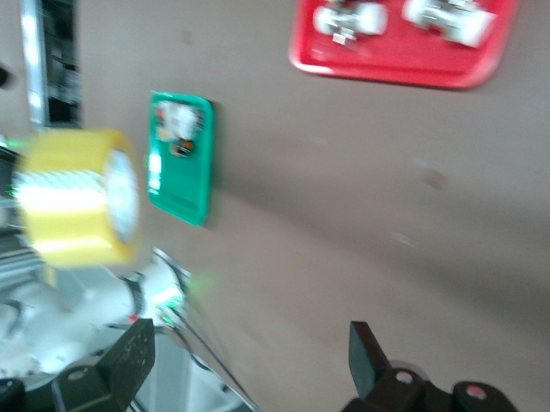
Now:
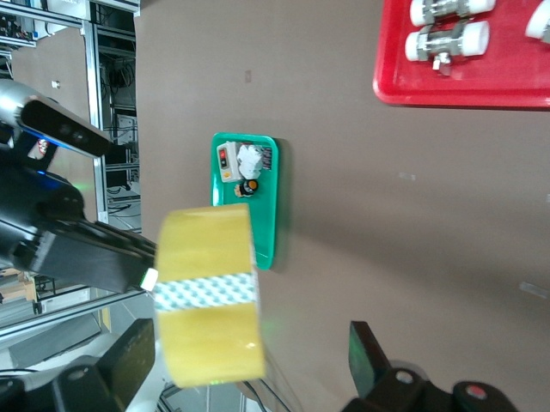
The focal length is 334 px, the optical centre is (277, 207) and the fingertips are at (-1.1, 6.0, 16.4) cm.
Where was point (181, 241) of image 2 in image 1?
[51, 147]
